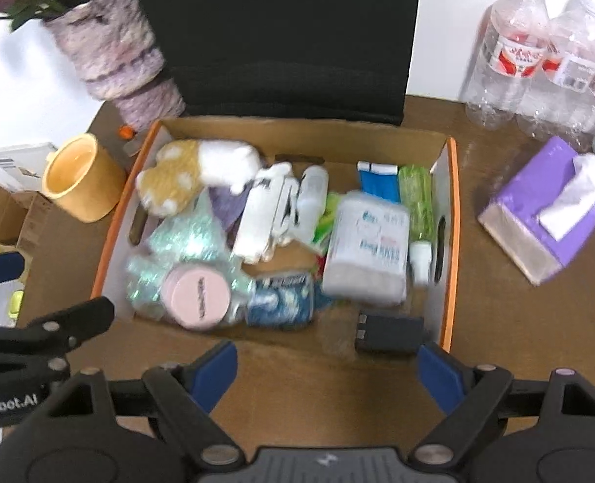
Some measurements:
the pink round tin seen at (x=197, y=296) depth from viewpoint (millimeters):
302
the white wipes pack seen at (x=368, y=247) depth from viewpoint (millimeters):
280
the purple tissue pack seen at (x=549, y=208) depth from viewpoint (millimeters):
266
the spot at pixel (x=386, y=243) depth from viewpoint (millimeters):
285
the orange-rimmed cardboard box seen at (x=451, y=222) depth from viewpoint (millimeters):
292
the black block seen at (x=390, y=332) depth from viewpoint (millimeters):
270
